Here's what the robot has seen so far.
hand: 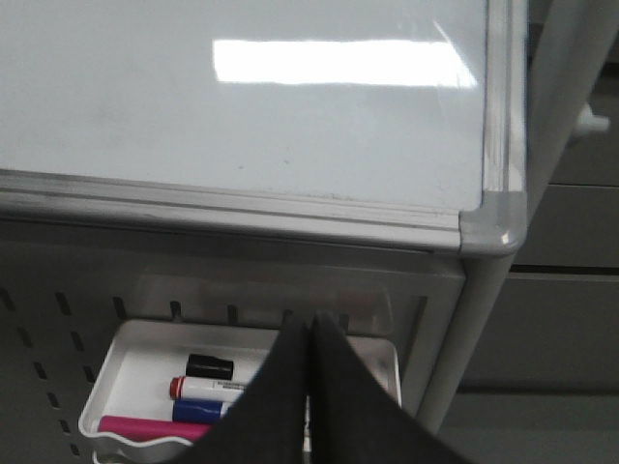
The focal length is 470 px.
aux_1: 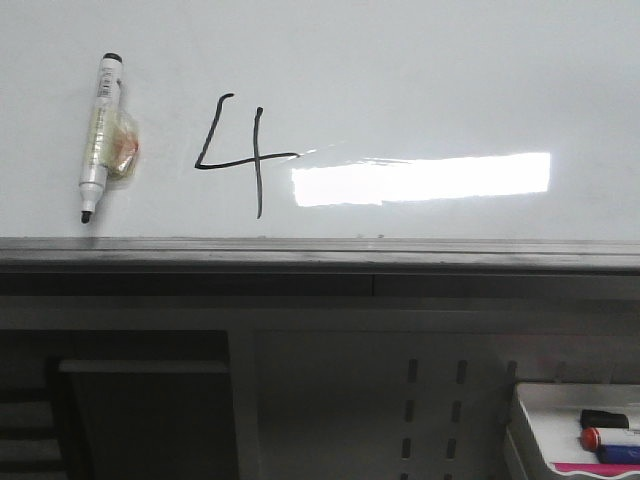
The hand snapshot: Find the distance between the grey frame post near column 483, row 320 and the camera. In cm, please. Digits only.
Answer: 31.1
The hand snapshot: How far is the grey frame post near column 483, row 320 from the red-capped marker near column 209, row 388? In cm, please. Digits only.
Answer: 18.6
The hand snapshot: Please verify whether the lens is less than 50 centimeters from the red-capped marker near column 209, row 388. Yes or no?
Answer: Yes.
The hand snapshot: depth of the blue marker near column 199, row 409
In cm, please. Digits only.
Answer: 30.4
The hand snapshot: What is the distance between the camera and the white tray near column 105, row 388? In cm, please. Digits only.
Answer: 31.5
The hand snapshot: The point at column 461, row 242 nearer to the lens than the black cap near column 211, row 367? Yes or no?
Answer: Yes.
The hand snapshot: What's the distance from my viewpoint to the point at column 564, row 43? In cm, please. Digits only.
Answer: 20.4
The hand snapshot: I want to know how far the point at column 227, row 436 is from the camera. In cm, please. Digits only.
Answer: 6.7
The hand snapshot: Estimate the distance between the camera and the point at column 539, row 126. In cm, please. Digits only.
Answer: 22.5
